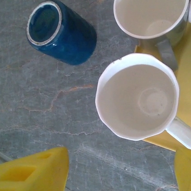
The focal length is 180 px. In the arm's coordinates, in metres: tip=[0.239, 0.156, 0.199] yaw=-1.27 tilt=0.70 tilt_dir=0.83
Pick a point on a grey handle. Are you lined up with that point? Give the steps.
Grey handle: pixel (167, 54)
Spot straight below the gripper: (152, 138)
Offset right in the image ~ 0.012 m
Offset up in the image ~ 0.085 m
Image right, in the arm's axes = (cos(yaw), sin(yaw)) = (cos(-1.27), sin(-1.27)) = (0.296, -0.955)
Image up, in the arm's axes = (-sin(yaw), cos(yaw)) = (0.955, 0.296)
Move = offset right * image right + offset up * image up = 0.012 * (0.296, -0.955) + 0.085 * (0.955, 0.296) = (0.085, 0.014) m
New position = tip + move = (0.239, 0.156) + (0.085, 0.014) = (0.324, 0.170) m
Length of the move = sqrt(0.085**2 + 0.014**2) = 0.086 m
Lined up (within 0.02 m)? 0.086 >= 0.02, so no
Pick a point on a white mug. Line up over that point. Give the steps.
White mug: pixel (137, 102)
Spot straight below the gripper: (152, 138)
Offset right in the image ~ -0.044 m
Offset up in the image ~ 0.039 m
Image right, in the arm's axes = (cos(yaw), sin(yaw)) = (cos(-1.27), sin(-1.27)) = (0.296, -0.955)
Image up, in the arm's axes = (-sin(yaw), cos(yaw)) = (0.955, 0.296)
Move = offset right * image right + offset up * image up = -0.044 * (0.296, -0.955) + 0.039 * (0.955, 0.296) = (0.024, 0.054) m
New position = tip + move = (0.239, 0.156) + (0.024, 0.054) = (0.263, 0.210) m
Length of the move = sqrt(0.024**2 + 0.054**2) = 0.059 m
Lined up before the move (within 0.02 m)? 0.059 >= 0.02, so no
